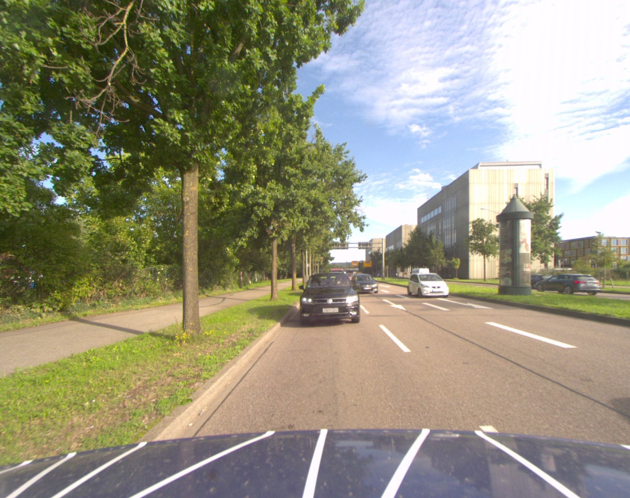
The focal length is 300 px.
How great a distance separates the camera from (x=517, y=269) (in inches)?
592

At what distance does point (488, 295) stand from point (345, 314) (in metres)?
12.7

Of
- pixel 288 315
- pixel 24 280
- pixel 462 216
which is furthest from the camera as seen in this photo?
pixel 462 216

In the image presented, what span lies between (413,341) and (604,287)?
17.8m

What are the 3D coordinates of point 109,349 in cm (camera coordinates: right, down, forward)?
(-432, 214, 632)

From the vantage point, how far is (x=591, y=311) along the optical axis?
9.31m

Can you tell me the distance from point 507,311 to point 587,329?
377 centimetres

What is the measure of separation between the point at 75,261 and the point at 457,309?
46.9ft

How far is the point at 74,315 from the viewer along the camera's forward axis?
955cm

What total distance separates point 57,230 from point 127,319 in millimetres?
3322

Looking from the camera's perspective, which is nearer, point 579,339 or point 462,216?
point 579,339

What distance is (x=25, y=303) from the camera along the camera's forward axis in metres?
8.21

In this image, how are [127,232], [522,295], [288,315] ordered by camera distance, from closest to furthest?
[288,315] < [522,295] < [127,232]

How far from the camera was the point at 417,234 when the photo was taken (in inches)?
2906

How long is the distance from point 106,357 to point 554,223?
1667 inches

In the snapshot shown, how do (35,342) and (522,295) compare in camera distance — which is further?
(522,295)

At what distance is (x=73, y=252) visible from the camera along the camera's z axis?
10.0m

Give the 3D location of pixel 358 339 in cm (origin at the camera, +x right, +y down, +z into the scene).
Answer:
(114, 235, 754)

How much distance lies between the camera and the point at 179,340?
6.06m

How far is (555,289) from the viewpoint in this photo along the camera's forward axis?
2043 cm

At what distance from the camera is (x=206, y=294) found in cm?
1958

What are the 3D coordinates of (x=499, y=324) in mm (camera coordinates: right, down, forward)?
(5610, 2297, 8744)
